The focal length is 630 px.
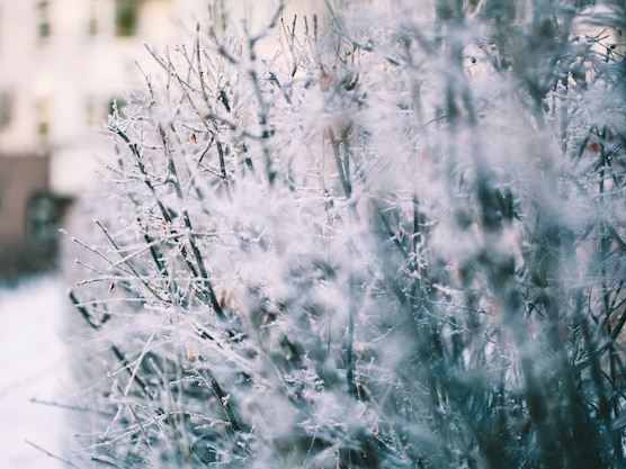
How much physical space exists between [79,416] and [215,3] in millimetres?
3007

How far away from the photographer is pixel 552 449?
7.45 ft

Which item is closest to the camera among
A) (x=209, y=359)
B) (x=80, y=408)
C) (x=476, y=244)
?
(x=476, y=244)

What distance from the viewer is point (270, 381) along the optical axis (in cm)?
245

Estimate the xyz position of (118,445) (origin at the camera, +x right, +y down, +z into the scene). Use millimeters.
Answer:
(-1033, 1126, 3354)

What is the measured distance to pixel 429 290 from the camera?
2.72 m

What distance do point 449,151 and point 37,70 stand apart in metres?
20.4

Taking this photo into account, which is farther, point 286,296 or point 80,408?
point 80,408

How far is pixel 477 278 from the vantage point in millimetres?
2583

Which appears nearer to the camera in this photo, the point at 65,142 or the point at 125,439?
the point at 125,439

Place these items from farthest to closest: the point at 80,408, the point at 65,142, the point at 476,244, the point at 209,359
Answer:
the point at 65,142, the point at 80,408, the point at 209,359, the point at 476,244

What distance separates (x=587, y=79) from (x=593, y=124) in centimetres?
26

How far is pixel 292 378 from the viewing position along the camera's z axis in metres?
2.58

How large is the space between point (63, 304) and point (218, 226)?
19.4 ft

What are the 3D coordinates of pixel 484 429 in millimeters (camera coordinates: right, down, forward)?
(658, 747, 2451)

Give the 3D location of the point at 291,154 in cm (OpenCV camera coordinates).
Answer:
(-8, -31, 244)

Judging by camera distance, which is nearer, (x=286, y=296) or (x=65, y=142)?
(x=286, y=296)

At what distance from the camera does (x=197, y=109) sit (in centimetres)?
257

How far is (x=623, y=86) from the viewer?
232 centimetres

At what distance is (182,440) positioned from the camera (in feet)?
9.42

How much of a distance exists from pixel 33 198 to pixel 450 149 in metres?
20.3

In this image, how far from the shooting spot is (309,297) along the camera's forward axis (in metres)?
2.66

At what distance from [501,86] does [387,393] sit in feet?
4.17
